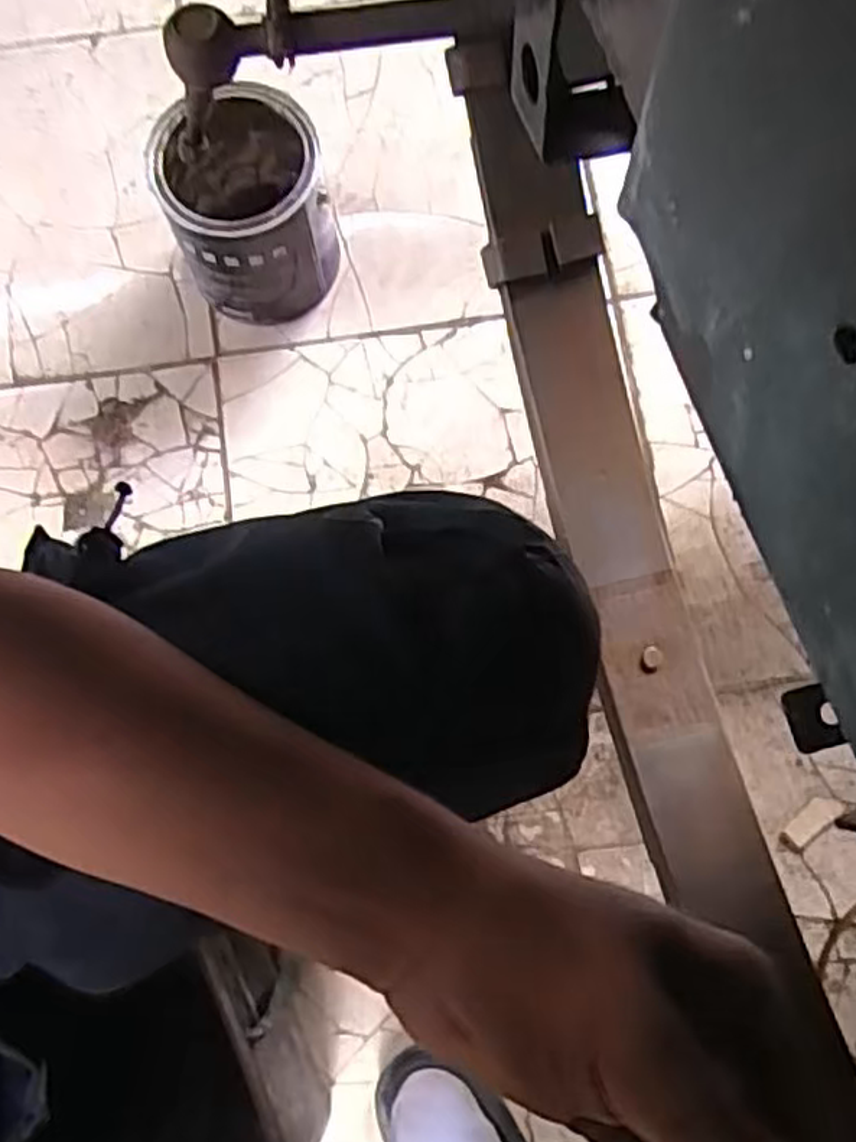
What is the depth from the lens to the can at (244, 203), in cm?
87.2
